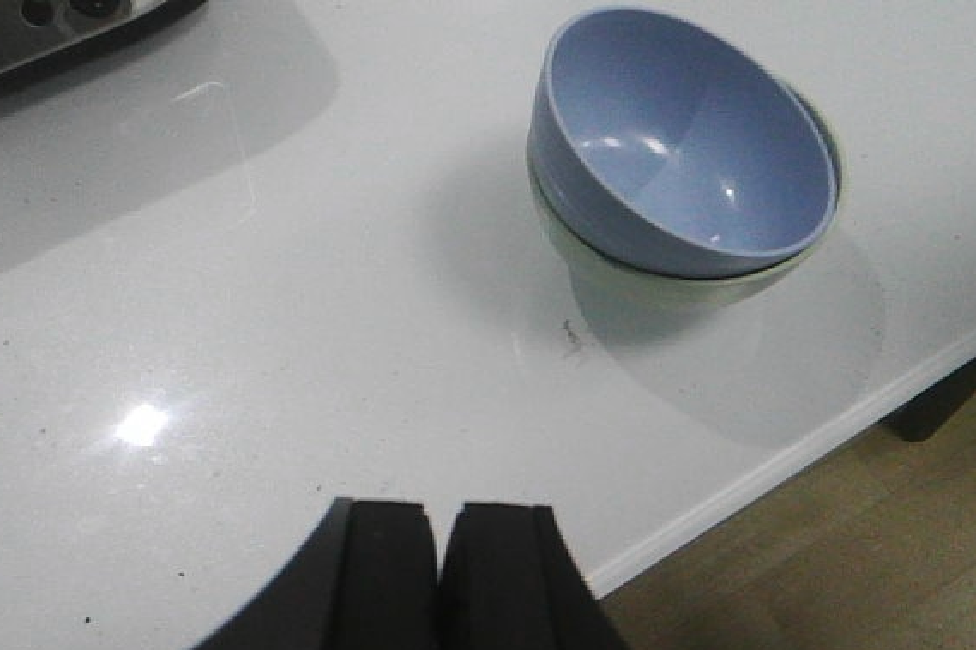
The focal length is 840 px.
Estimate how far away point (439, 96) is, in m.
0.458
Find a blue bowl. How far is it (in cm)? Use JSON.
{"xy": [676, 155], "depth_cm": 40.9}
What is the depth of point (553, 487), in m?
0.351
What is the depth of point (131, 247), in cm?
41.3
